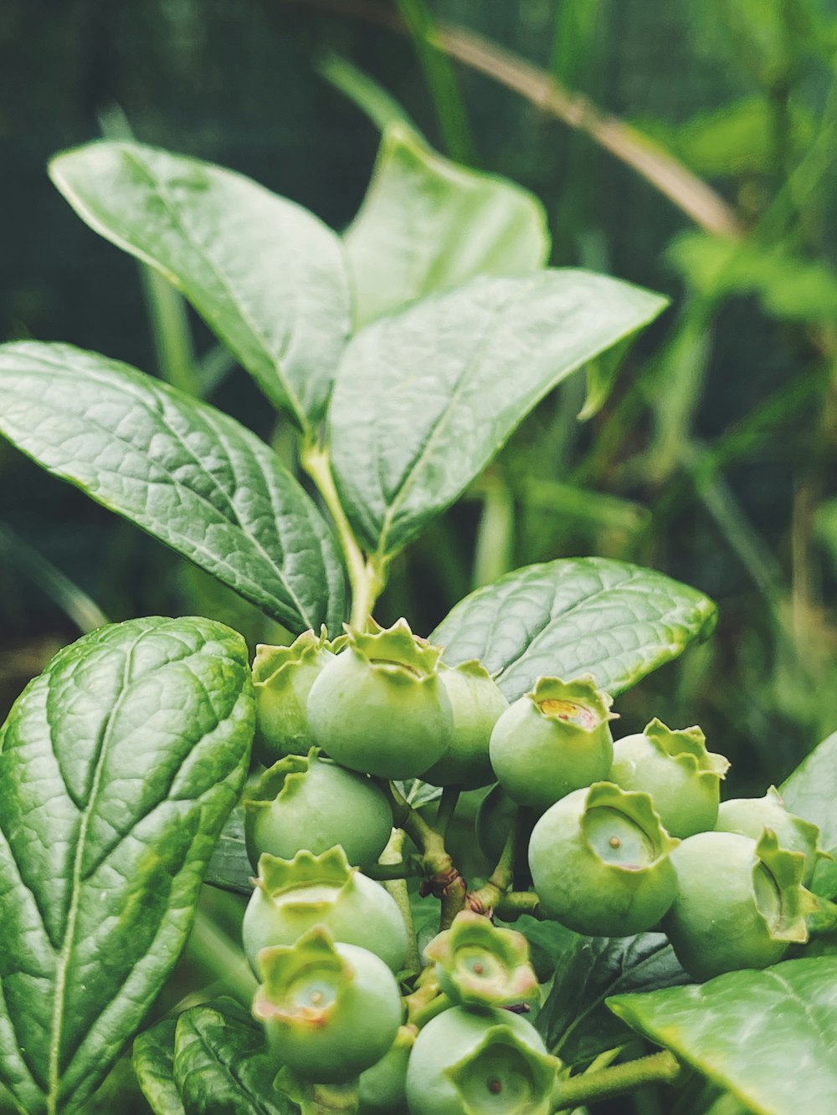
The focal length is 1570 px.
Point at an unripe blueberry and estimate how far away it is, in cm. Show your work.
Pixel: (321, 906)
Endpoints: (253, 894), (403, 921)
Span in the image = sqrt((403 - 253)**2 + (921 - 894)**2) = 152 px
True span ~ 1.0 cm
Distance = focal length * true span / span in the image = 1570 * 1.0 / 152 = 10.3 cm
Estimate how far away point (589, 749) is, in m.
0.114
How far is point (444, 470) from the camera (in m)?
0.150
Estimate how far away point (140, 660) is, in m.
0.117
